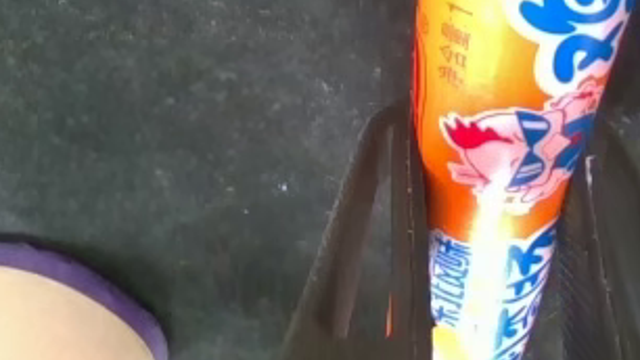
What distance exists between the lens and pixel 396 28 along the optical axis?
108mm

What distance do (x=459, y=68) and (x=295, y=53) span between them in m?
0.036

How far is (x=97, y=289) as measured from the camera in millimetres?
175

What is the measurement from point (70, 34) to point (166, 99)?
1.9cm

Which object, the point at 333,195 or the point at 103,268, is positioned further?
the point at 103,268

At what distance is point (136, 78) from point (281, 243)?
4.6 cm

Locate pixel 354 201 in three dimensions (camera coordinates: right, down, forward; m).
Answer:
(0.005, 0.003, 0.102)

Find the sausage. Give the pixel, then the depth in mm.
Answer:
(534,84), 85 mm

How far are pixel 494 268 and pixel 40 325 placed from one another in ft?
0.347

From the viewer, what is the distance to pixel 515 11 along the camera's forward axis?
0.259ft

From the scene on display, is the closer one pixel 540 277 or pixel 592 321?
pixel 592 321

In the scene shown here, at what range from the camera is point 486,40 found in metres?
0.083

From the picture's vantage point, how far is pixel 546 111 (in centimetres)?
8.8

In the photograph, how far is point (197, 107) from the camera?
13.0 centimetres

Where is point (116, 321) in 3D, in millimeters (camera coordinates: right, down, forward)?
(-48, 34, 175)

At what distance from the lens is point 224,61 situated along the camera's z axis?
0.121m

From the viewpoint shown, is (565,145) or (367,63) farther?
(367,63)

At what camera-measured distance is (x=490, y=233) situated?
0.104 meters
